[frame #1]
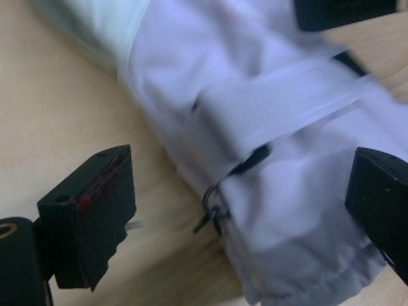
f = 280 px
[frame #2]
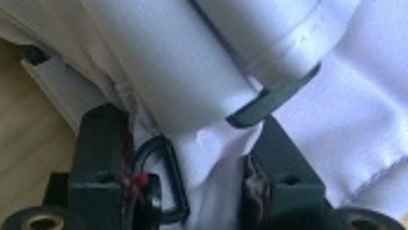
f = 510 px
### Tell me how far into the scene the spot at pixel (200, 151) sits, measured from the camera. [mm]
I'd say 83mm.

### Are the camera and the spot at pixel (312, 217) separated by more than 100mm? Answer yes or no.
no

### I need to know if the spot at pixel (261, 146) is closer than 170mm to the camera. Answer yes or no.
yes

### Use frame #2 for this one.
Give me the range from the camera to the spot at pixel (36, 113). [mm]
Roughly 129mm from the viewpoint.

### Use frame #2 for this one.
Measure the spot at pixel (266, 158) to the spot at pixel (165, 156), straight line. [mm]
The distance is about 17mm.

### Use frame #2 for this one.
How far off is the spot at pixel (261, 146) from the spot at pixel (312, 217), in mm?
Looks like 15mm.

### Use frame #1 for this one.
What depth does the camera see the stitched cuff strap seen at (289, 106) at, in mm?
Maybe 84mm.

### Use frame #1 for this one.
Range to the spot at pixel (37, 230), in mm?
It's 64mm away.

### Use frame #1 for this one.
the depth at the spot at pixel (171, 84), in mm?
101mm or so.

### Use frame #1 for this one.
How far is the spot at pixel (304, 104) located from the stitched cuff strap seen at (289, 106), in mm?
That's roughly 5mm.

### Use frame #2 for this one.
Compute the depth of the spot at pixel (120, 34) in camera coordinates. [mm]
Maybe 76mm.

